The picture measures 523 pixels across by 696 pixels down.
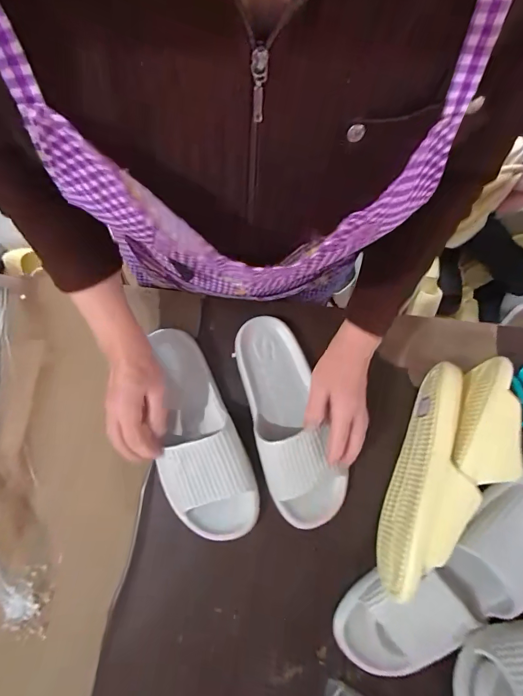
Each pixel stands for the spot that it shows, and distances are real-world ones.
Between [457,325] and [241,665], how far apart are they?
53.4 cm

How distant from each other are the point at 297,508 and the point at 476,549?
0.19m

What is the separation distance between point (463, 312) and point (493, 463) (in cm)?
92.3

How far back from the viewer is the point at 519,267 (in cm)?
116.8

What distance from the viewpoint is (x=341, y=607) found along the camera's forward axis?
17.70 inches

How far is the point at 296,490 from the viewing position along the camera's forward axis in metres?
0.44

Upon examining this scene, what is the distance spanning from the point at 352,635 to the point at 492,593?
168 millimetres

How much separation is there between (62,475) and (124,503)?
93 millimetres

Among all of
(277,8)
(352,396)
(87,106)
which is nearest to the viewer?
(277,8)

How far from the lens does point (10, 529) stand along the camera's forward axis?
463 mm

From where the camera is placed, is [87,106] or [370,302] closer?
[87,106]

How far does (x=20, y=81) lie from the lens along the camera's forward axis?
0.494 feet

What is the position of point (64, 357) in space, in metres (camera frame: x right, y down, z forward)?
(-0.277, 0.014, 0.507)

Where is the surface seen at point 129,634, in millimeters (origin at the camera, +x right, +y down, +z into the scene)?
(-160, 347, 436)

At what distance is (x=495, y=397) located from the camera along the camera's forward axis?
0.39 meters

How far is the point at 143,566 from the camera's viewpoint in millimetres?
458

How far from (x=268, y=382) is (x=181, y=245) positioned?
0.855 feet

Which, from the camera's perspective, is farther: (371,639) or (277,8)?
(371,639)

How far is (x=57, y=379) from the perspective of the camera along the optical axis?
0.50 metres

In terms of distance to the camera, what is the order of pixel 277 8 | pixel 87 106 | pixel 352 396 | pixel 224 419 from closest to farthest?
pixel 277 8 → pixel 87 106 → pixel 352 396 → pixel 224 419

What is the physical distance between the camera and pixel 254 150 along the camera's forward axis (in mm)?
195

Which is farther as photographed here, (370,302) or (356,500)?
(356,500)

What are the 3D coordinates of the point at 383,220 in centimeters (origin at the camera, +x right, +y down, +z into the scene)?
(7.7, -8.1, 22.9)
